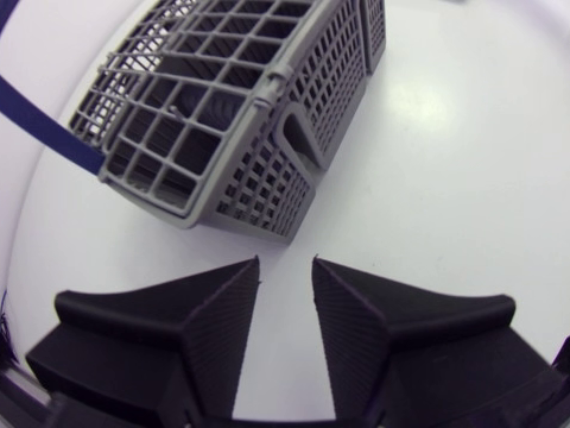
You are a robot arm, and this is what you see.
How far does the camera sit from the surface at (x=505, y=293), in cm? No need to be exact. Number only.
14
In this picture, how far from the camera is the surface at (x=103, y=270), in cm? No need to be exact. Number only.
25
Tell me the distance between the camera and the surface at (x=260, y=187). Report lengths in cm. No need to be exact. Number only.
12
